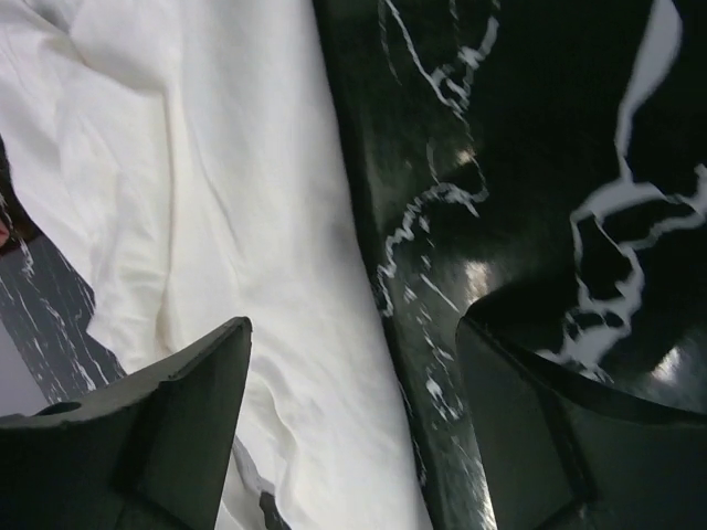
what is distance of pixel column 603, row 402 to the camera
3.0in
Which is more close to camera, pixel column 120, row 211 or pixel column 40, row 197?
pixel column 120, row 211
Between pixel column 120, row 211 and pixel column 496, row 28, how far is it?
7.9in
I need to know: is pixel column 346, row 389 over 10in from the camera?
no
Need the closer of pixel column 168, row 483 and pixel column 496, row 28 to the camera.
pixel column 168, row 483
